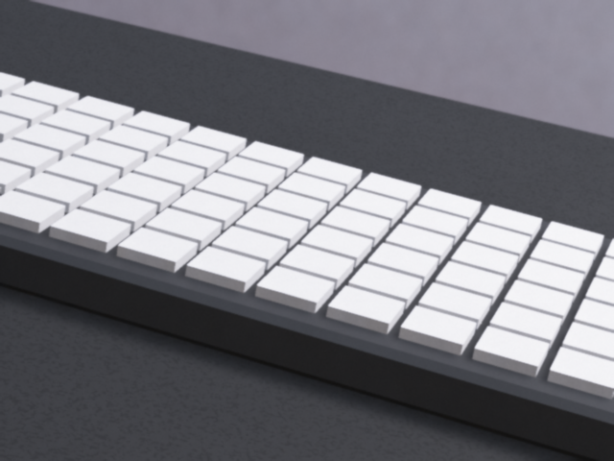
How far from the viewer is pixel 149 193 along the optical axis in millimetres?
512

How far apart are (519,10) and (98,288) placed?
235.3cm

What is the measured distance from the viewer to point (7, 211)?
0.480m

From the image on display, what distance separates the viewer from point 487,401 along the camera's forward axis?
0.444 metres

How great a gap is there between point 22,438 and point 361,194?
0.171m

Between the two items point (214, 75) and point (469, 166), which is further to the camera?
point (214, 75)

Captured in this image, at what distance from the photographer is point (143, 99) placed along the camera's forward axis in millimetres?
652

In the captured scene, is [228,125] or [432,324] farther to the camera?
[228,125]

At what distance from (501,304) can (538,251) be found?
0.049m

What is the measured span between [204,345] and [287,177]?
0.105m

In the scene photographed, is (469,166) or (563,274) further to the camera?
(469,166)

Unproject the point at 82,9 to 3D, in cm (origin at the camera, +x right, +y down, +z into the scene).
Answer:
(-39.1, -38.5, 321.2)

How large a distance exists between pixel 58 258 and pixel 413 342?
0.304ft

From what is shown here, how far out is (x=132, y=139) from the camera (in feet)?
1.816

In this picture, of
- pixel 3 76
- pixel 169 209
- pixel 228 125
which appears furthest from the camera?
pixel 228 125

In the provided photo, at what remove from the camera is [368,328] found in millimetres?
458

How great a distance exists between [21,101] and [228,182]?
3.12 inches

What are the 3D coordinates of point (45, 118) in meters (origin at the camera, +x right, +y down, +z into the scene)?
(-0.080, -0.034, 0.565)

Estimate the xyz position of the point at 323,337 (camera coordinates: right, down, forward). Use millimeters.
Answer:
(4, 26, 452)

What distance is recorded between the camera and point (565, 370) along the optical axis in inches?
17.66

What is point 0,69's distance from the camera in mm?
654

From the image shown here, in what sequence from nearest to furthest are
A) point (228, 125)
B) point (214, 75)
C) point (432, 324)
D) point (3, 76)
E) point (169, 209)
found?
1. point (432, 324)
2. point (169, 209)
3. point (3, 76)
4. point (228, 125)
5. point (214, 75)

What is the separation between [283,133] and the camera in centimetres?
64.5
